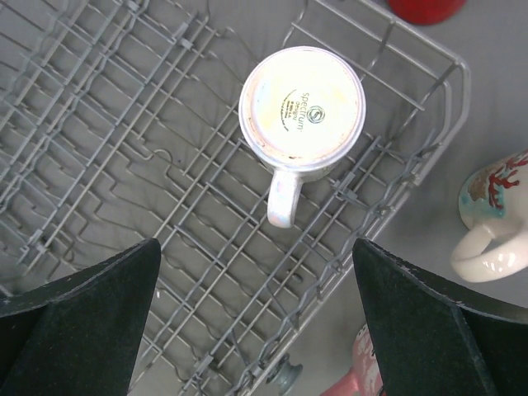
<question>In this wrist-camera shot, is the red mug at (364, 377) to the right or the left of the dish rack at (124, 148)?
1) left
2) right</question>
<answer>2)</answer>
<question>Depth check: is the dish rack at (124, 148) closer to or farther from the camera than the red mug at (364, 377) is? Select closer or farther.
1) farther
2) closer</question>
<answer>1)</answer>
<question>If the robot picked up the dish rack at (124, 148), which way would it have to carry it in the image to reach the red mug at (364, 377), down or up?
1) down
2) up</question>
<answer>1)</answer>
